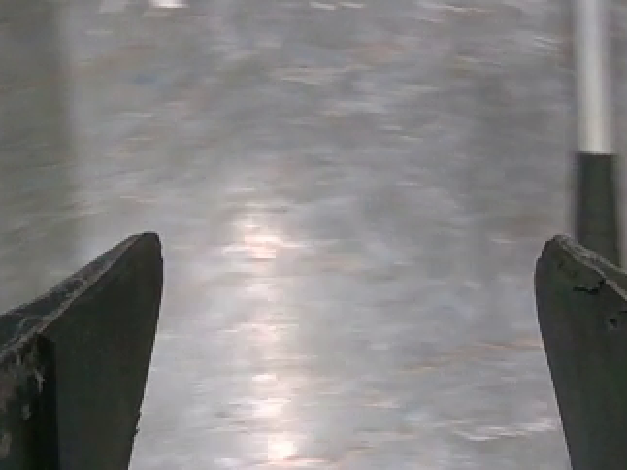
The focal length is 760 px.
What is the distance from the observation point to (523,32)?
26.9 centimetres

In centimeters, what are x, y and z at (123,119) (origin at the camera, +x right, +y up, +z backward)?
(-7.7, 4.7, -31.1)

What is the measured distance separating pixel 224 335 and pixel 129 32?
0.128 metres

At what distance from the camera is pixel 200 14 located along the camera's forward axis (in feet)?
0.979

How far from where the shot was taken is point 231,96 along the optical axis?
29.9cm

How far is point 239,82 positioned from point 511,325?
0.456ft

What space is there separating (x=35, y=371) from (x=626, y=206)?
0.226 m

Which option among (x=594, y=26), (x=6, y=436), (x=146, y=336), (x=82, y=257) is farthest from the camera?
(x=82, y=257)

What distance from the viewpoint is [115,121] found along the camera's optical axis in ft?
1.023

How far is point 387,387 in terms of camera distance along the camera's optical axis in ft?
0.968

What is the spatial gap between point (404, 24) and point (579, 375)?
186 mm

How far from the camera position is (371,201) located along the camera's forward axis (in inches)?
11.38

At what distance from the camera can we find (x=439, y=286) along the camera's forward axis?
0.939 feet

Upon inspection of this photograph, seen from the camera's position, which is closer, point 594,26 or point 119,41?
point 594,26

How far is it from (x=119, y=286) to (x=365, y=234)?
173 mm

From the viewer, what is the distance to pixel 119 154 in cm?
31.3

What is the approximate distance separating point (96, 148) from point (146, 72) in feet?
0.124

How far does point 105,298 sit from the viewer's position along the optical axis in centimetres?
12.0

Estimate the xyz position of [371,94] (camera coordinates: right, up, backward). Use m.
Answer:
(0.022, 0.054, -0.285)

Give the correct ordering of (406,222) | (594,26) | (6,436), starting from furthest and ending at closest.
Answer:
(406,222) → (594,26) → (6,436)

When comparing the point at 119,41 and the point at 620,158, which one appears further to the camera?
the point at 119,41

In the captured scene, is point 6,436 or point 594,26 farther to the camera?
point 594,26

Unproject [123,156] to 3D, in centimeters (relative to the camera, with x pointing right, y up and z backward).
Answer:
(-7.7, 3.2, -31.3)
